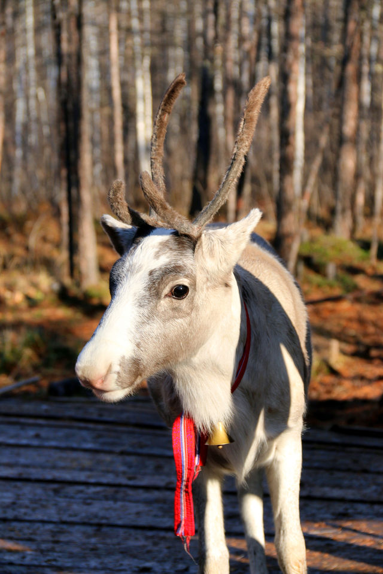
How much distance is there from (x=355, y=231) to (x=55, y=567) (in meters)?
13.3

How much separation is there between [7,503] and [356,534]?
2.22 metres

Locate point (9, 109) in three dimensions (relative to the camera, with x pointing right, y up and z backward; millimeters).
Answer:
(-7280, 7100, -23641)

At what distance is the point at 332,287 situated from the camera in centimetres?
1145

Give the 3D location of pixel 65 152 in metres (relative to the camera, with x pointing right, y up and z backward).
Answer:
(-2.55, 2.73, -11.99)

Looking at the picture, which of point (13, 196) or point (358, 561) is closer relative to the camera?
point (358, 561)

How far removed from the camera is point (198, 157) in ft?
48.9

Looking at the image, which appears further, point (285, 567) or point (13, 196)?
point (13, 196)

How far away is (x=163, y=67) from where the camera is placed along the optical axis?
27.8 m

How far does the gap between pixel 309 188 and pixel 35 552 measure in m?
6.90

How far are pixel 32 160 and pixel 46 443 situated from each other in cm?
2085

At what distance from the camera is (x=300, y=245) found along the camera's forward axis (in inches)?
522

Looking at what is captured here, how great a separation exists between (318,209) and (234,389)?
49.0 feet

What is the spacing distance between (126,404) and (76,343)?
2749 millimetres

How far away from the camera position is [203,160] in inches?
584

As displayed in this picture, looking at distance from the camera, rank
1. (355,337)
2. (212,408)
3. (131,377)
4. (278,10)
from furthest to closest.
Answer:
1. (278,10)
2. (355,337)
3. (212,408)
4. (131,377)

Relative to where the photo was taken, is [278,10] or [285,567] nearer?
[285,567]

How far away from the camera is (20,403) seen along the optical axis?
237 inches

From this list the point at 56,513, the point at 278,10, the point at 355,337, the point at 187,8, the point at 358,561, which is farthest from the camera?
the point at 187,8

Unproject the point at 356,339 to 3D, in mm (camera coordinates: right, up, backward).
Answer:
(2523, -797, -9055)

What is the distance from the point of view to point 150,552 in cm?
337

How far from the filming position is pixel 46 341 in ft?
28.3

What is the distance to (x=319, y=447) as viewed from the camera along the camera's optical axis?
4.95m
